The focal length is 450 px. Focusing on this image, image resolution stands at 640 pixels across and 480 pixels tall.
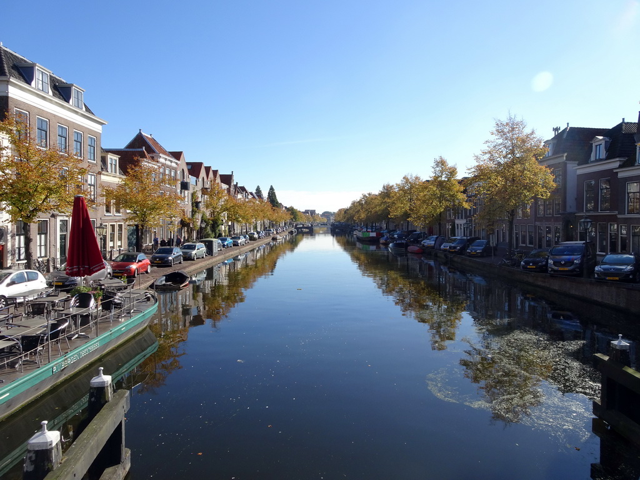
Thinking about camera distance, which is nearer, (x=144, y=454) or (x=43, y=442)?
(x=43, y=442)

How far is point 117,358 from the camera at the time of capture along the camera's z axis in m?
12.8

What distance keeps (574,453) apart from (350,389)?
15.3 ft

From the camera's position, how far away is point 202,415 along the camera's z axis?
360 inches

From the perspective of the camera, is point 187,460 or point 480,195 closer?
point 187,460

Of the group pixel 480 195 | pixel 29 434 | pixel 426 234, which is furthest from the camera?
pixel 426 234

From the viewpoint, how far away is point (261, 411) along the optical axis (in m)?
9.35

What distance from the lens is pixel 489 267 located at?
34.1 meters

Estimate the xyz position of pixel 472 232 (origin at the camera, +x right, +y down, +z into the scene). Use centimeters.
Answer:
(2203, -113, 6450)

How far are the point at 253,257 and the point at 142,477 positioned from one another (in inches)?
1632

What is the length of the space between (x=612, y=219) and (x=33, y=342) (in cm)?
3488

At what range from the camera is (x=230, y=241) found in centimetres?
5888

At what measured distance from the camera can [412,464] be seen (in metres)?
7.38

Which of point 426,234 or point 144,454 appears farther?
point 426,234

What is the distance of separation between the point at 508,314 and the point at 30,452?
60.9 ft

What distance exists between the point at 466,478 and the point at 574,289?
19.5 metres

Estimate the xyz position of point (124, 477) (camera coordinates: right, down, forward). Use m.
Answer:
(-3.04, 3.68, 6.90)

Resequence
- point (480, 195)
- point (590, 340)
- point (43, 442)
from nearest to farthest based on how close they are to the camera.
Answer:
point (43, 442) < point (590, 340) < point (480, 195)

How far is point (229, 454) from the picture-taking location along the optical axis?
300 inches

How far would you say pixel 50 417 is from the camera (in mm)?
9031

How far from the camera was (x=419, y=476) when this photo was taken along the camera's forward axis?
7.04m

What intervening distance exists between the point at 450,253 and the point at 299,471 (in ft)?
136

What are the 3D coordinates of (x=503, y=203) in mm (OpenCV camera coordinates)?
(14114, -2813, 34281)
